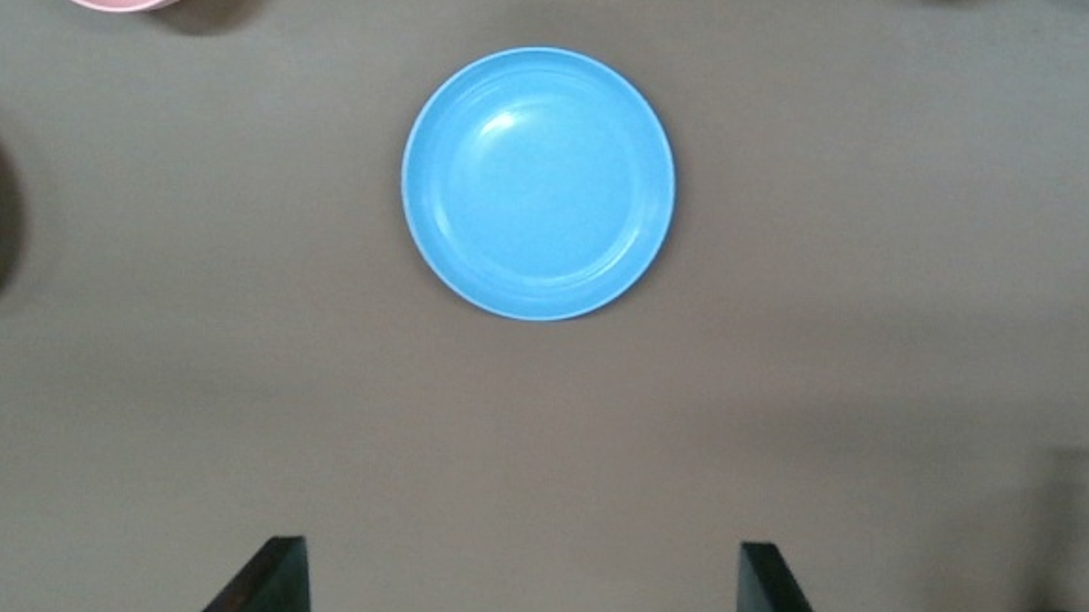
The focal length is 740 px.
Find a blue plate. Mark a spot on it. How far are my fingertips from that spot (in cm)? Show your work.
Where the fingertips would meet: pixel (530, 559), depth ~ 16.4 cm
Blue plate: pixel (538, 171), depth ~ 55.1 cm
Forward = object depth - fingertip depth = 55.1 - 16.4 = 38.7 cm
Right of the fingertips ~ -1.9 cm
Down from the fingertips ~ -15.1 cm
Total distance = sqrt(forward**2 + right**2 + down**2) = sqrt(38.7**2 + (-1.9)**2 + (-15.1)**2) = 41.6 cm
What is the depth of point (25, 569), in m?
0.634
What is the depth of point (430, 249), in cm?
55.3
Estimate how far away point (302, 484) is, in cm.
61.1
